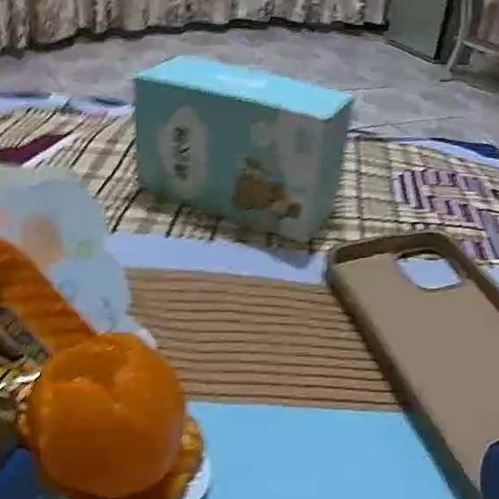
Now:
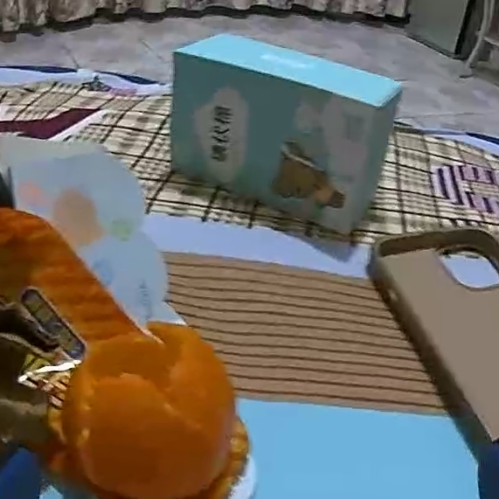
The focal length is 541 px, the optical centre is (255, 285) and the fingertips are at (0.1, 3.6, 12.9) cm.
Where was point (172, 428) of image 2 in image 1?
[121, 427]
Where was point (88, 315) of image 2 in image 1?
[55, 329]
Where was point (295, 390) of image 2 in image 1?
[253, 392]
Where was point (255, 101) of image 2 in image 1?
[211, 120]
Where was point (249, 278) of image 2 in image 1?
[209, 289]
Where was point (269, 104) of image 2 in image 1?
[224, 122]
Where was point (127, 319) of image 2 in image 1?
[90, 331]
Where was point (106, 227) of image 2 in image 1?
[70, 248]
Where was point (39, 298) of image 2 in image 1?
[10, 314]
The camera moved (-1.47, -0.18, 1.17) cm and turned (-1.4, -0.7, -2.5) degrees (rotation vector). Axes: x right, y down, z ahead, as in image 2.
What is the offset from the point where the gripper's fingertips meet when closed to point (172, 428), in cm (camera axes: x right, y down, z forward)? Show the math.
Match in image 1: (121, 427)
Lens distortion: small
With the camera's turn undone = (121, 427) rotated by (1.4, 0.7, 2.5) degrees = (123, 407)
Shift in x = 123 − 172 = -49 px
Pixels from centre = 123 − 255 = -132 px
Depth = (focal length × move right − pixels from centre × move ahead) ÷ shift = (541 × (-1.47) − (-132) × 1.17) ÷ (-49) = (-795.27 − (-154.44)) ÷ (-49) = -640.83 ÷ (-49) = 13.1 cm
Right of the camera ≈ -2.1 cm
Down from the camera ≈ 3.6 cm
From the fingertips = (right, down, depth) − fingertips = (-2.1, 3.6, 13.1) − (0.1, 3.6, 12.9) = (-2.2, 0.0, 0.2) cm
If I closed now, would that point be between the fingertips? maybe
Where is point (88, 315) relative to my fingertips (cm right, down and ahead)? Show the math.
Match in image 1: (55, 329)
Lens distortion: too large to triangulate
Depth by eye ≈ 17.6 cm
Right of the camera ≈ -5.6 cm
Down from the camera ≈ 1.0 cm
From the fingertips = (right, down, depth) − fingertips = (-5.6, 1.0, 17.6) − (0.1, 3.6, 12.9) = (-5.7, -2.6, 4.7) cm
If I closed now, would that point be between the fingertips? no
